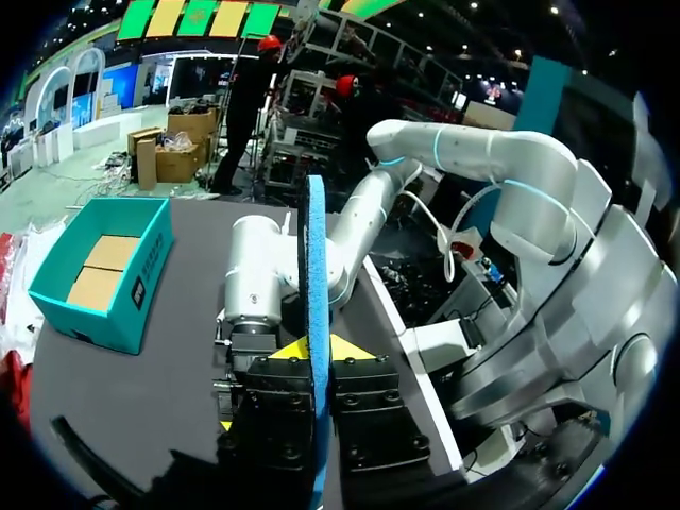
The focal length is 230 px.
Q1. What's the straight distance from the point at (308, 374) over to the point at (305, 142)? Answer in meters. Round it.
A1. I get 2.29 meters.

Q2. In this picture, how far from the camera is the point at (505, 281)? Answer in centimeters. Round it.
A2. Approximately 93 centimeters.

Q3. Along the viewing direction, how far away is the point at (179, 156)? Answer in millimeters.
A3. The depth is 1988 millimeters.

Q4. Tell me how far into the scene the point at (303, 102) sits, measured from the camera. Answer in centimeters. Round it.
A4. Close to 172 centimeters.

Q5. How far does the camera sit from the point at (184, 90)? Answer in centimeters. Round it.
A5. About 350 centimeters from the camera.

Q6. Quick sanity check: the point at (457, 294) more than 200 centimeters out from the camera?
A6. nope

